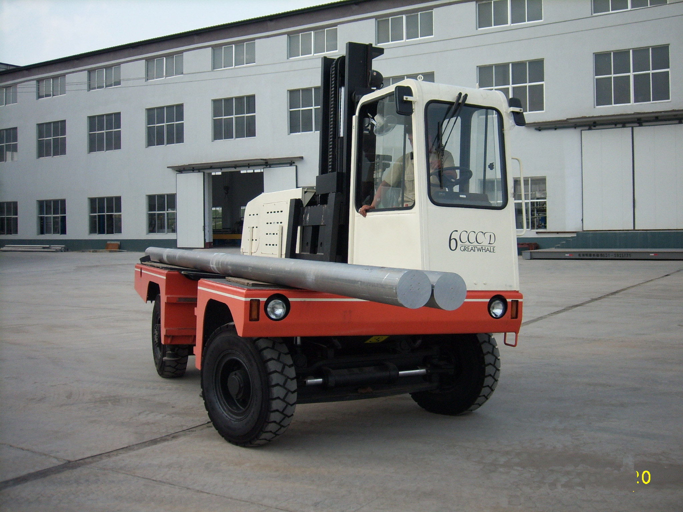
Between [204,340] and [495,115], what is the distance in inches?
111

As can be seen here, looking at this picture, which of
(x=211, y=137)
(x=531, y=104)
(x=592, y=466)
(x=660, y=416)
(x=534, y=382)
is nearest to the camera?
(x=592, y=466)

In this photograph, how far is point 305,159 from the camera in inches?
1212

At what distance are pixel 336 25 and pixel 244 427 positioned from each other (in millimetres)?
27915

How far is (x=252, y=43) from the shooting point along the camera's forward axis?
32.0 metres

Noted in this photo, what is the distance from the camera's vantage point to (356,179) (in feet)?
15.8

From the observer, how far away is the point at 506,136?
15.8 feet

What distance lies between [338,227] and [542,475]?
228 cm

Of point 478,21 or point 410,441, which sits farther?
point 478,21

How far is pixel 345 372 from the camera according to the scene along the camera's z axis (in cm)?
453

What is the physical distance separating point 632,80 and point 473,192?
22.9 m

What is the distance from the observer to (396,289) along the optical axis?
3.23 metres

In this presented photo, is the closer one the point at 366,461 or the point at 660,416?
the point at 366,461

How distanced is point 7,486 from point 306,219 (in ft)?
9.76

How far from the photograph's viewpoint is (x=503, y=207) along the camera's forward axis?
467 centimetres

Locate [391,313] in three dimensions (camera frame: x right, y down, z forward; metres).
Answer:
(0.33, 0.38, 4.23)

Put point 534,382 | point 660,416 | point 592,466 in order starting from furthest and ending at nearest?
point 534,382 > point 660,416 > point 592,466

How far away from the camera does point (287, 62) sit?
30.8 metres

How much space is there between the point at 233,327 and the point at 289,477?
112 cm

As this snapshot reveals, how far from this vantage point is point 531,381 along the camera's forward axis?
644 cm

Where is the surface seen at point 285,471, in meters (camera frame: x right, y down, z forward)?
(-0.35, 1.36, 4.01)

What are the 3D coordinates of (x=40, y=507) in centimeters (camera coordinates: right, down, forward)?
(-164, 138, 347)
